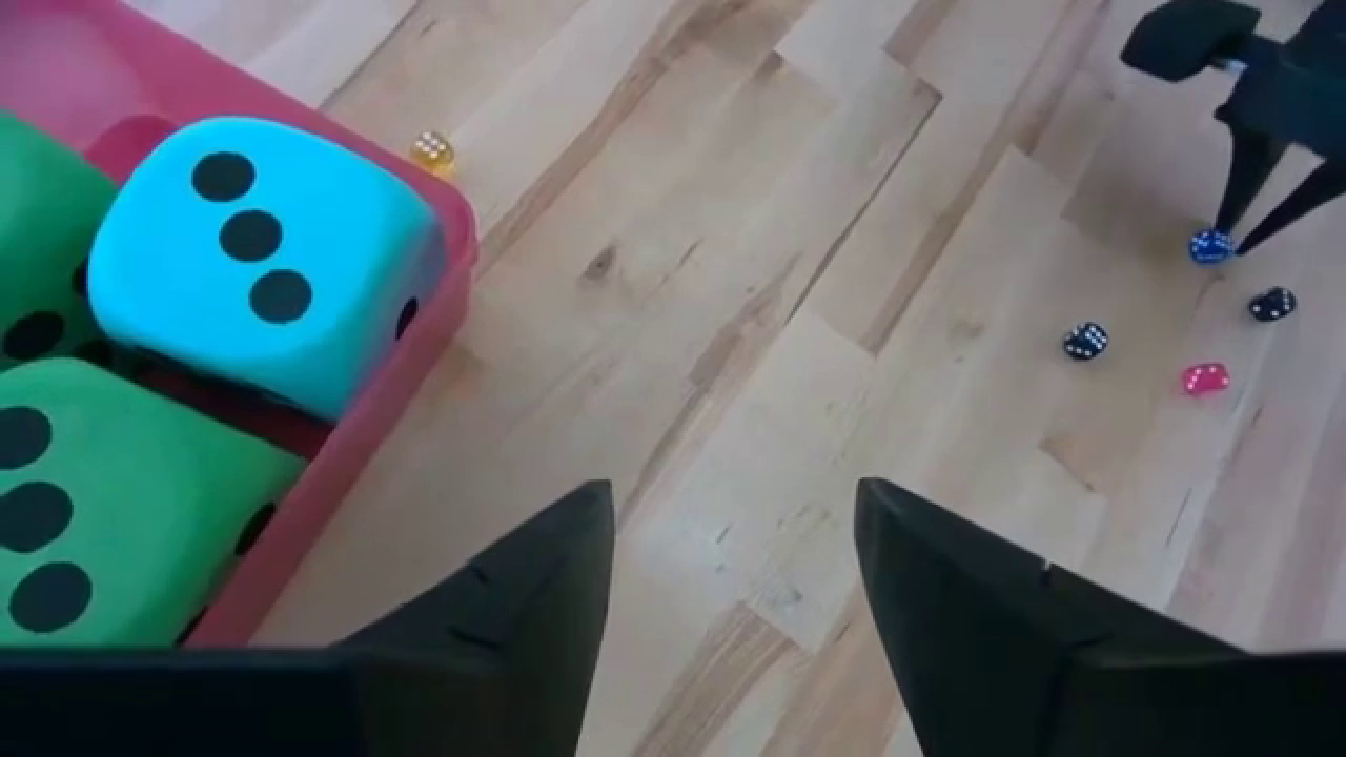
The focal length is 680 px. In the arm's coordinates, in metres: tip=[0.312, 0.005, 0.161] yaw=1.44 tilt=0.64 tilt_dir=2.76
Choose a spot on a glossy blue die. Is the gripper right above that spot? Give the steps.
Glossy blue die: at (268, 259)
Where the gripper would land: (625, 543)
Gap right in the image ≈ -0.116 m
Gap up in the image ≈ 0.078 m
Image right, in the arm's axes = (cos(yaw), sin(yaw)) = (cos(1.44), sin(1.44)) = (0.130, 0.991)
Image up, in the arm's axes = (-sin(yaw), cos(yaw)) = (-0.991, 0.130)
Move = gap right · image right + gap up · image up = -0.116 · (0.130, 0.991) + 0.078 · (-0.991, 0.130) = (-0.092, -0.105) m
Target = tip + move = (0.312, 0.005) + (-0.092, -0.105) = (0.220, -0.100) m
Distance to move = √((-0.092)² + (-0.105)²) = 0.140 m
Lined up (within 0.02 m)? 0.140 ≥ 0.02, so no
